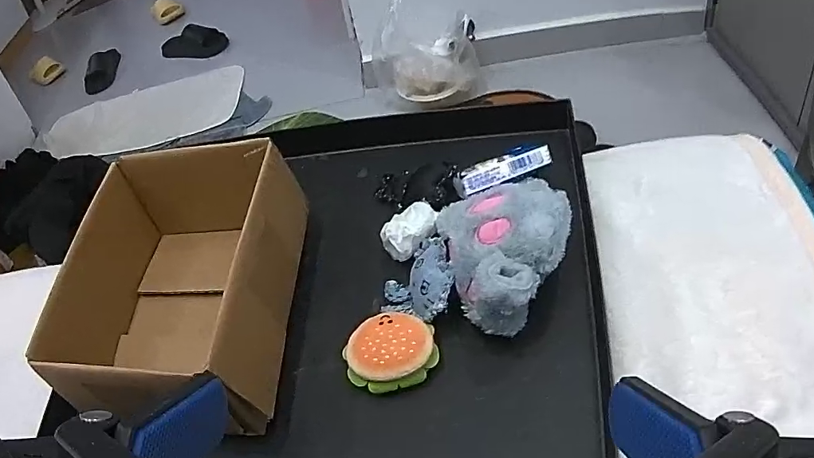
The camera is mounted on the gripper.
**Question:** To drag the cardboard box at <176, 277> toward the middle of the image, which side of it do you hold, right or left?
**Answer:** right

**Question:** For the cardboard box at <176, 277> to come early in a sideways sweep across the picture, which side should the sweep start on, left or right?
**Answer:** left

